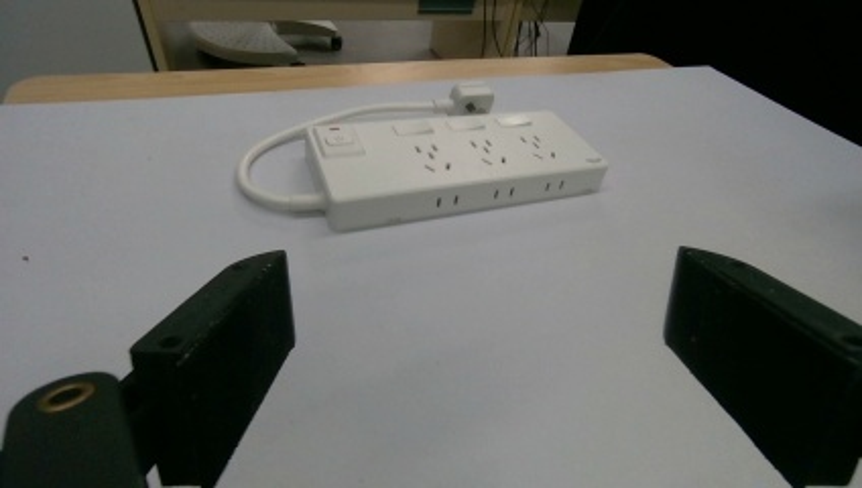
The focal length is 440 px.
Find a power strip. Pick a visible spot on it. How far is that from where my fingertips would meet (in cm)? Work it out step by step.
Where the fingertips would meet: at (469, 273), depth ~ 11.4 cm
Power strip: at (458, 167), depth ~ 30.3 cm
Forward = object depth - fingertip depth = 30.3 - 11.4 = 18.9 cm
Right of the fingertips ~ 0.9 cm
Down from the fingertips ~ -6.0 cm
Straight-line distance = sqrt(forward**2 + right**2 + down**2) = sqrt(18.9**2 + 0.9**2 + (-6.0)**2) = 19.8 cm
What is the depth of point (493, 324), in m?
0.244
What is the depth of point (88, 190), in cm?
27.3
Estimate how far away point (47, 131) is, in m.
0.308
